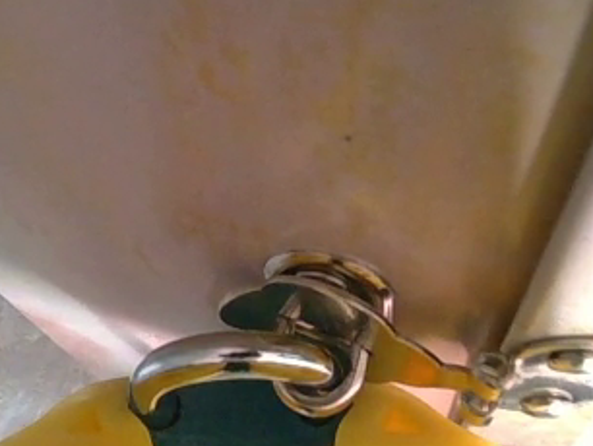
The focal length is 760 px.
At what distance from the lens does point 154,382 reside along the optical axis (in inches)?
3.33

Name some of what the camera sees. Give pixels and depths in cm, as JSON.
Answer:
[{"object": "padlock", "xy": [239, 429], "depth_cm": 8.3}]

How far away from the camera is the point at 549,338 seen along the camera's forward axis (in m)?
0.089

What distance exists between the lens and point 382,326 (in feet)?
0.297

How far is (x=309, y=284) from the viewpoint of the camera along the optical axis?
8.8cm

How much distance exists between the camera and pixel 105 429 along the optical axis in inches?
3.15

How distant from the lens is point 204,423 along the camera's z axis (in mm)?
84

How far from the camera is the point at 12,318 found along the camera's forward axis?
8.33 inches

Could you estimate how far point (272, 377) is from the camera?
85 millimetres
